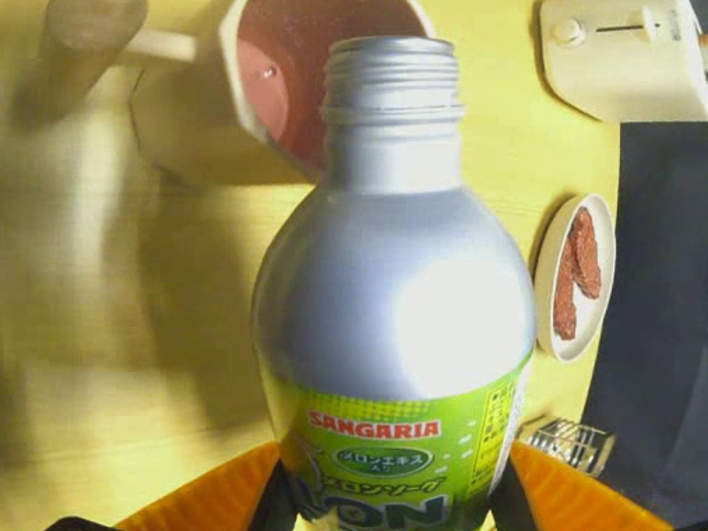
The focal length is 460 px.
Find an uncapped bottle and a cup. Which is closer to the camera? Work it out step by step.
Uncapped bottle: at (391, 305), depth ≈ 7.9 cm
Cup: at (274, 73), depth ≈ 21.3 cm
Comparison: 7.9 < 21.3
Answer: uncapped bottle
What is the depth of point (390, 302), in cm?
7.9
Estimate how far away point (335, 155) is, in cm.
8.6
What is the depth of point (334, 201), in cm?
8.7
